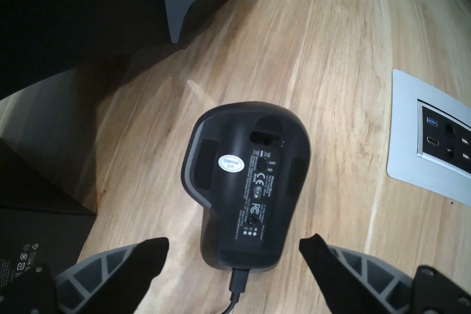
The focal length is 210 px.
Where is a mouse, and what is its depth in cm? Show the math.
Pixel: (243, 185)
Edge pixels: (216, 258), (265, 103)
Apparent size = sqrt((265 - 216)**2 + (258 - 103)**2) = 163 px
Real size ~ 10.5 cm
Depth = focal length * real size / apparent size = 210 * 10.5 / 163 = 13.5 cm
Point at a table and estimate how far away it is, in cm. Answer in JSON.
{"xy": [332, 53], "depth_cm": 19.1}
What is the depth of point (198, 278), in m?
0.162
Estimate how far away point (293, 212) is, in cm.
13.8
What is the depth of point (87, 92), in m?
0.202
